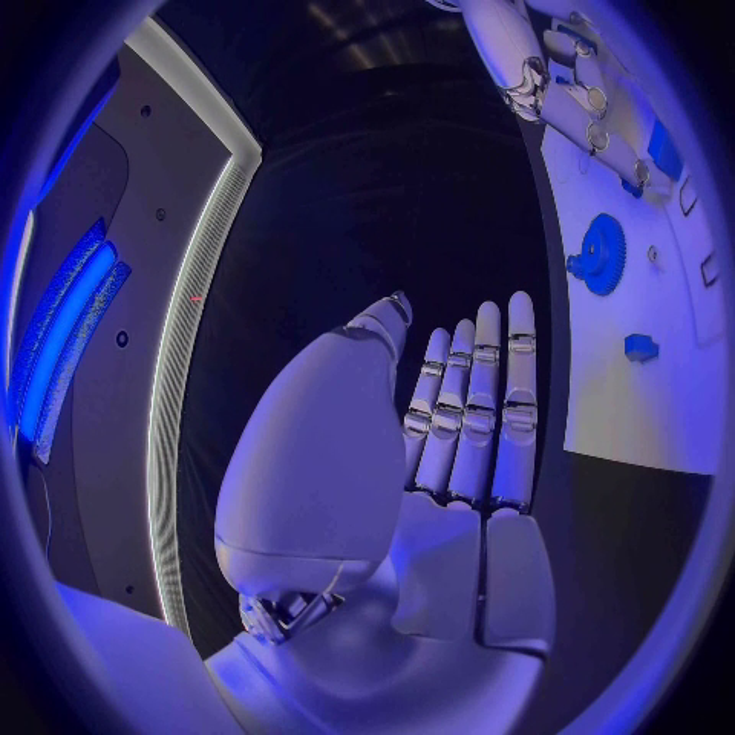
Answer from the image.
Prompt: Estimate depth: the spot at (x=316, y=253). In cm, please. Roughly is fine.
Response: 74 cm

Prompt: If I'm looking through this camera, how far away is the spot at (x=331, y=248)? In cm, please. Roughly is fine.
Response: 72 cm

Prompt: What's the camera's distance to the spot at (x=274, y=346)? In cm, please. Roughly is fine.
Response: 73 cm

Prompt: how far apart the spot at (x=274, y=346) and the spot at (x=316, y=253)
In cm, please. Roughly is fine.
Response: 33 cm

Prompt: Which is nearer to us in this shot, the spot at (x=455, y=187) or the spot at (x=193, y=310)?
Response: the spot at (x=455, y=187)

